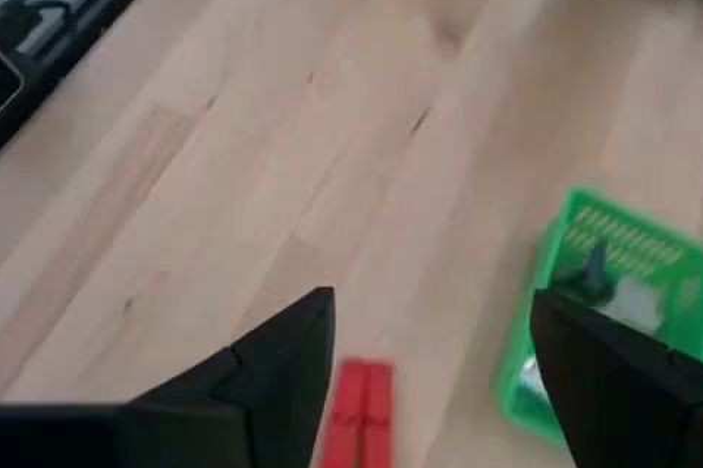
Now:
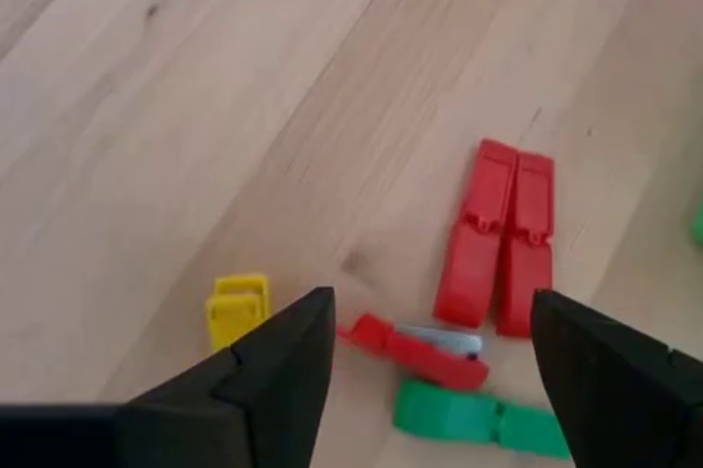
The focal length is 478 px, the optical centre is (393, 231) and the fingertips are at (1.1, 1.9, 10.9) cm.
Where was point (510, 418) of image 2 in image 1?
out of view
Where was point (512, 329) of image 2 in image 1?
out of view
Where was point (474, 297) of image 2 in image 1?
out of view
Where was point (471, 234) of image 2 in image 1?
[337, 427]
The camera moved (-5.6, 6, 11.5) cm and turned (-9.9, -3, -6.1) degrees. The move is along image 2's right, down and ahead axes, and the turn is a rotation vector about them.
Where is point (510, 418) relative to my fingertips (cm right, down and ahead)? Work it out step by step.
In image 1: out of view, so can't triangulate
Estimated depth ≈ 17.4 cm
Right of the camera = (x − centre x) × depth ÷ focal length = (510 − 393) × 17.4 ÷ 478 = 4.3 cm
Down from the camera = (y − centre y) × depth ÷ focal length = (418 − 231) × 17.4 ÷ 478 = 6.8 cm
From the fingertips = (right, down, depth) − fingertips = (4.3, 6.8, 17.4) − (1.1, 1.9, 10.9) = (3.2, 4.9, 6.5) cm
If I closed now, would that point be between the fingertips? no
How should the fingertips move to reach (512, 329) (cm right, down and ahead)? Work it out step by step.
In image 1: out of view, so can't triangulate
Estimated depth ≈ 17.7 cm
Right of the camera = (x − centre x) × depth ÷ focal length = (512 − 393) × 17.7 ÷ 478 = 4.4 cm
Down from the camera = (y − centre y) × depth ÷ focal length = (329 − 231) × 17.7 ÷ 478 = 3.6 cm
From the fingertips = (right, down, depth) − fingertips = (4.4, 3.6, 17.7) − (1.1, 1.9, 10.9) = (3.3, 1.7, 6.8) cm
If I closed now, would that point be between the fingertips? no
